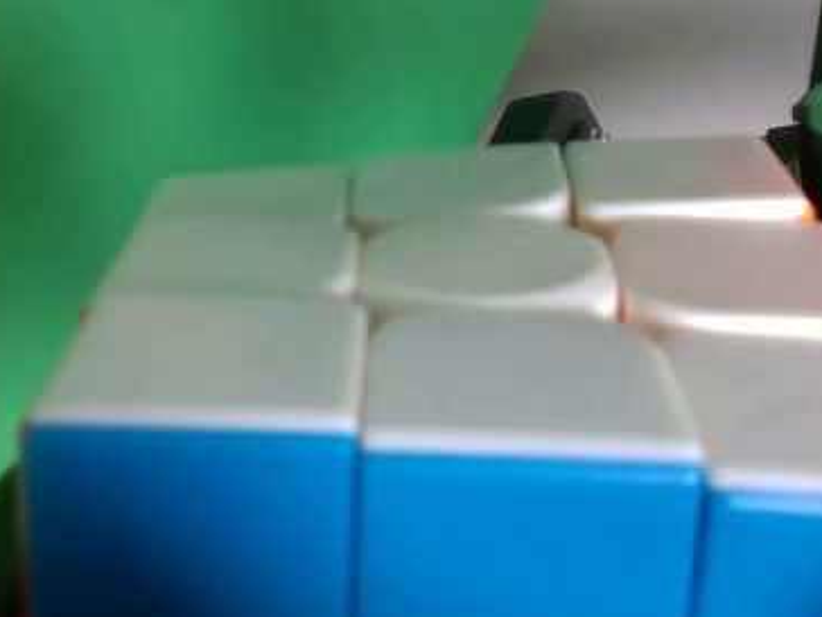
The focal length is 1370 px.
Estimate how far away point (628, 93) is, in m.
0.722
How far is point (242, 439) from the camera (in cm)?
7.0
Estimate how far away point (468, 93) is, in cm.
51.6
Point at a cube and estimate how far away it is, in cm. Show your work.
Position in the image: (518, 394)
Edges: (357, 496), (698, 507)
Apparent size = sqrt((698 - 357)**2 + (507 - 496)**2) = 341 px
Real size ~ 1.7 cm
Distance = focal length * real size / apparent size = 1370 * 1.7 / 341 = 6.8 cm
